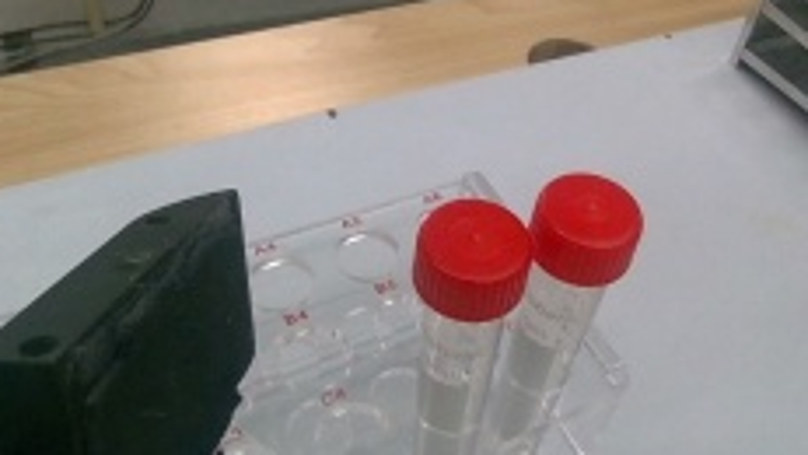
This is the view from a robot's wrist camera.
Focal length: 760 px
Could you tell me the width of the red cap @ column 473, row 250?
approx. 2.0 cm

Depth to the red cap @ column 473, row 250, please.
approx. 13.3 cm

